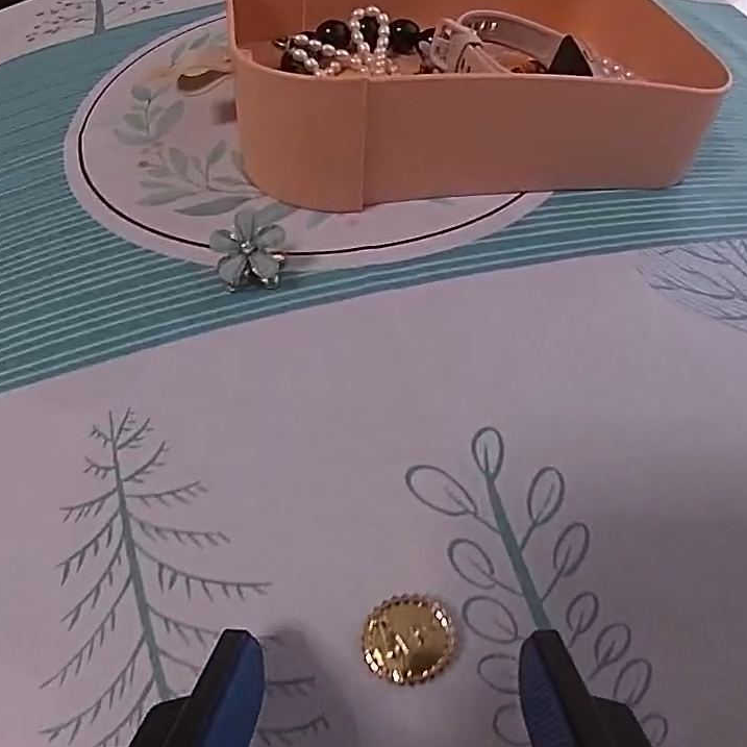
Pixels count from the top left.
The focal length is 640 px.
How wide do my fingers need to spread to hold the round gold brooch @ (406, 630)? Measure in cm. -> 2.0cm
Need depth of the round gold brooch @ (406, 630) from the camera. Measure in cm. -> 13.5cm
